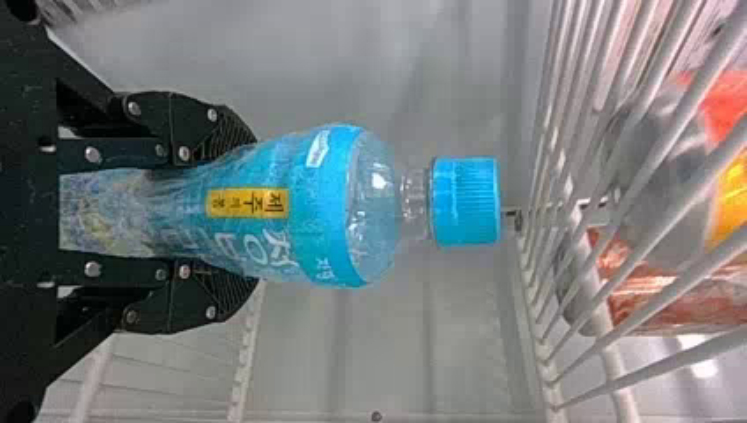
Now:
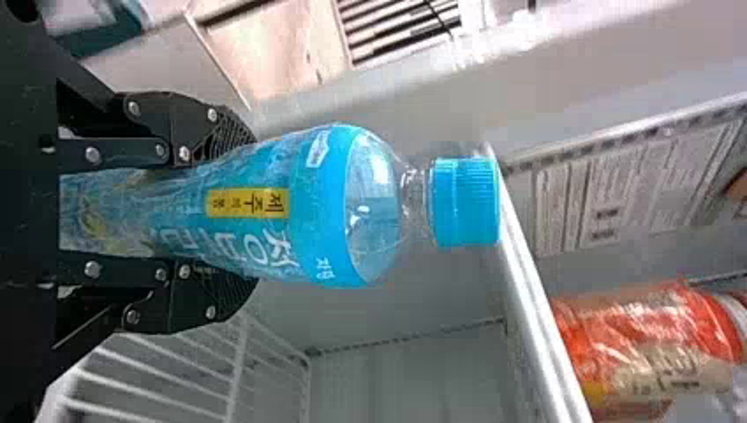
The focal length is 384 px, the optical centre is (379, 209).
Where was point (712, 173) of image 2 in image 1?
out of view
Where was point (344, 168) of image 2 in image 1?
moved
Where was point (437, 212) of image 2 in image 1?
moved
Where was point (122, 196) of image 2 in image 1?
moved
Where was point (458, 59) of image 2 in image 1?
out of view
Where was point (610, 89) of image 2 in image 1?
out of view
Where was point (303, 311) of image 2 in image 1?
hidden
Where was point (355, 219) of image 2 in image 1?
moved
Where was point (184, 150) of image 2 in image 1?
moved
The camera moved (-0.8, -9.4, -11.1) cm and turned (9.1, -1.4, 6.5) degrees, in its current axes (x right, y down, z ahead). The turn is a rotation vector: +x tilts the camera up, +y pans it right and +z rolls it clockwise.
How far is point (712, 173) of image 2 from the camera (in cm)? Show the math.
Match in image 1: out of view, so can't triangulate
Depth ≈ 30.5 cm
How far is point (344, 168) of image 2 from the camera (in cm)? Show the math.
Match in image 1: it moved, so can't triangulate
Depth ≈ 11.3 cm
